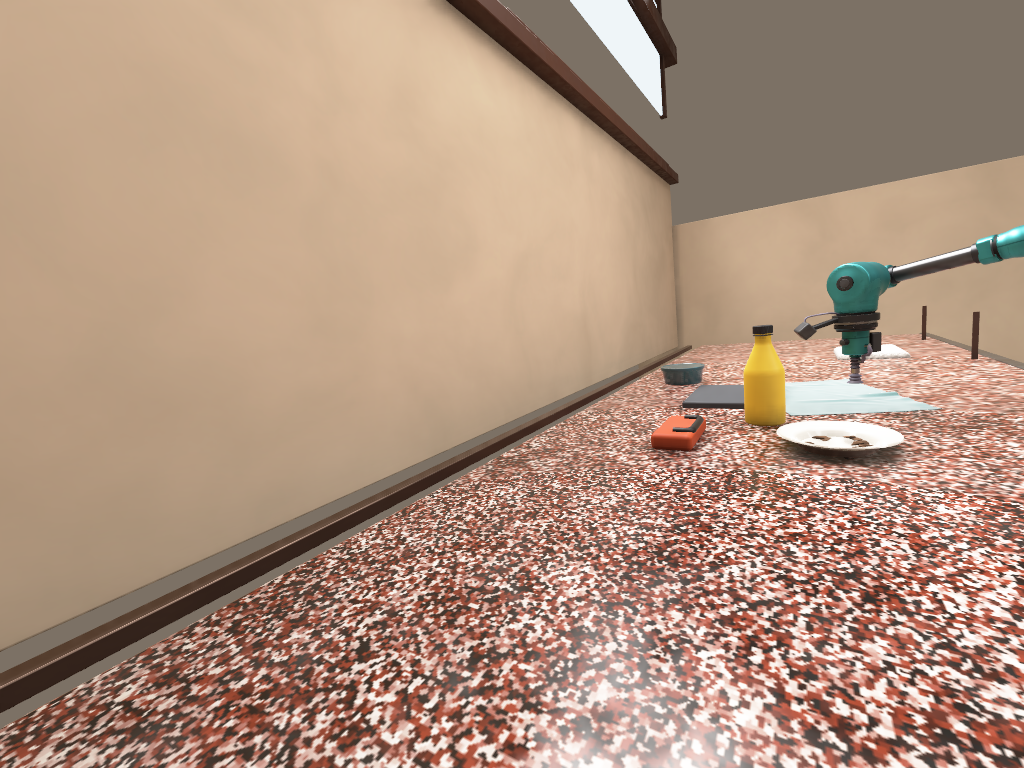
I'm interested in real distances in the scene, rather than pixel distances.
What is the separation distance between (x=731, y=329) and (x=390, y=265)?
234.5cm

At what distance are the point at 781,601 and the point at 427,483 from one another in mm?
500

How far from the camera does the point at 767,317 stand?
2499 millimetres

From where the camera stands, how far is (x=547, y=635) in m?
0.328

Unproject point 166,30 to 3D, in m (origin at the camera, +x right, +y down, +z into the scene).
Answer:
(-0.425, -0.435, 0.542)

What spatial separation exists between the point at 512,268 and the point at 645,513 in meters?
0.837

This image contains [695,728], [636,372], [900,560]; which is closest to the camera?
[695,728]

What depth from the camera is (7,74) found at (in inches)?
17.01

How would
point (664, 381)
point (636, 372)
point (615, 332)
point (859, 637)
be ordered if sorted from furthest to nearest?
point (615, 332)
point (636, 372)
point (664, 381)
point (859, 637)

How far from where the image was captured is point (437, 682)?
0.969 ft

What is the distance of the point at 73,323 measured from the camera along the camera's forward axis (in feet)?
1.540

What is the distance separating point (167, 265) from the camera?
54.0 cm

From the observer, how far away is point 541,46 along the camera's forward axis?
1.235 m

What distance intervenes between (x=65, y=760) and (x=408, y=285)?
0.742 metres

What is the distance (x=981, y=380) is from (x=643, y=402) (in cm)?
71.6

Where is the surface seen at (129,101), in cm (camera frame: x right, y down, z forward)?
(-44.4, -32.8, 51.1)

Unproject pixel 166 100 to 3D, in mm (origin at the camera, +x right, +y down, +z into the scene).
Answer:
(-424, -348, 541)

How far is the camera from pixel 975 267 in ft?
6.636

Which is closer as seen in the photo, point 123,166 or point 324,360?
point 123,166

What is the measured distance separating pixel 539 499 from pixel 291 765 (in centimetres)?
37.2

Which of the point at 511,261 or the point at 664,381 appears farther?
the point at 664,381

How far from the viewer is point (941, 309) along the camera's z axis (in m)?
2.108

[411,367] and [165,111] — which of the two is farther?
[411,367]
